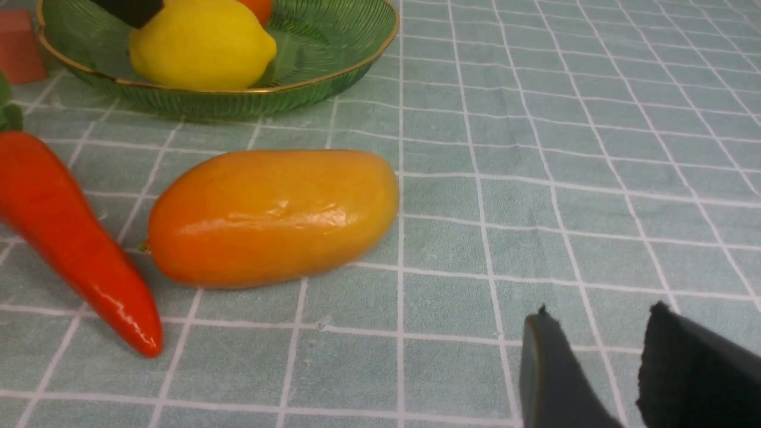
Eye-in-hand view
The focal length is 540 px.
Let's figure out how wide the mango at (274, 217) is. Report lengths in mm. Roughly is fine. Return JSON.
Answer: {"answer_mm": 63}
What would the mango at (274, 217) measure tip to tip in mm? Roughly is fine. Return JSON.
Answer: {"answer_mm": 110}
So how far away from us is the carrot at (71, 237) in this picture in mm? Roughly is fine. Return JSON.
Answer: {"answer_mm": 239}
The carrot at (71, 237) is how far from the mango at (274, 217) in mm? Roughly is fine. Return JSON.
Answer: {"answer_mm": 90}
